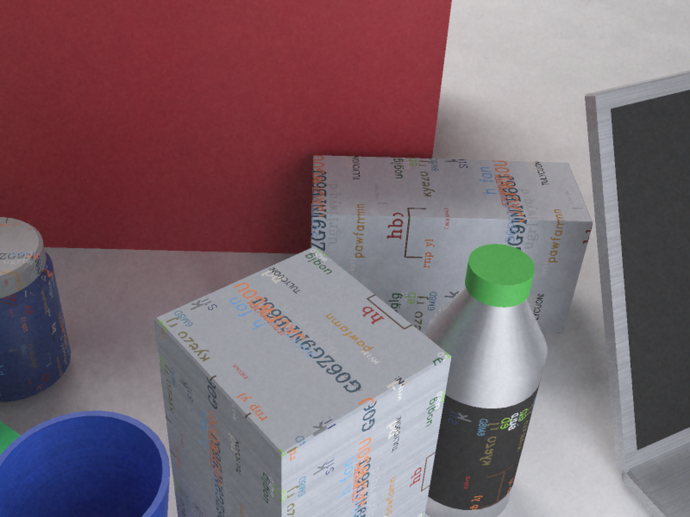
Prompt: Find the distance between the box at 444,218 and the camera. Tell me briefly.
Response: Somewhere near 53.2 centimetres.

Prompt: Now find how far the bottle at 486,383 is from the box at 444,218. Tell me briefly.
Response: About 15.4 centimetres, straight-line.

Prompt: Would the spot at 44,469 be more than 30 centimetres from the camera in this shot? Write 1 for yes and 0 for no.
Response: 1

Prompt: From this vantage point, how far off is the spot at 431,270? Tell me briefly.
Response: Approximately 55.7 centimetres.

Prompt: In terms of distance from the camera, does the spot at 299,443 exceed the bottle at 486,383? Write 1 for yes and 0 for no.
Response: 0

